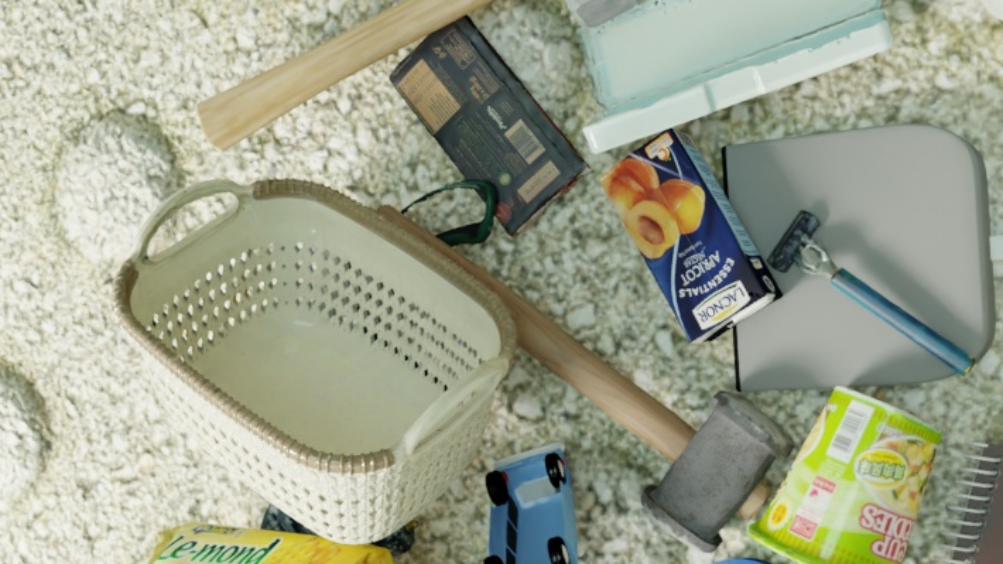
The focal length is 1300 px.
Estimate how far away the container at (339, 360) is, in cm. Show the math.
Opposite edges: (153, 214), (465, 465)
Actual size parallel to the image plane ≈ 26.0 cm
Size in pixels = √((465 − 153)² + (465 − 214)²) = 400 px
Depth = focal length × actual size ÷ size in pixels = 1300 × 26.0 ÷ 400 = 84.5 cm
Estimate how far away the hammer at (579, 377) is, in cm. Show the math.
Opposite edges: (379, 211), (766, 501)
Actual size parallel to the image plane ≈ 32.3 cm
Size in pixels = √((766 − 379)² + (501 − 211)²) = 484 px
Depth = focal length × actual size ÷ size in pixels = 1300 × 32.3 ÷ 484 = 86.8 cm
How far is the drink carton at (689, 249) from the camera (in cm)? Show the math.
Opposite edges: (636, 148), (737, 322)
Actual size parallel to the image plane ≈ 13.1 cm
Size in pixels = √((737 − 636)² + (322 − 148)²) = 201 px
Depth = focal length × actual size ÷ size in pixels = 1300 × 13.1 ÷ 201 = 84.7 cm
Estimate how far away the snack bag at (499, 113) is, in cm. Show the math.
Opposite edges: (420, 43), (549, 203)
Actual size parallel to the image plane ≈ 14.4 cm
Size in pixels = √((549 − 420)² + (203 − 43)²) = 206 px
Depth = focal length × actual size ÷ size in pixels = 1300 × 14.4 ÷ 206 = 90.9 cm
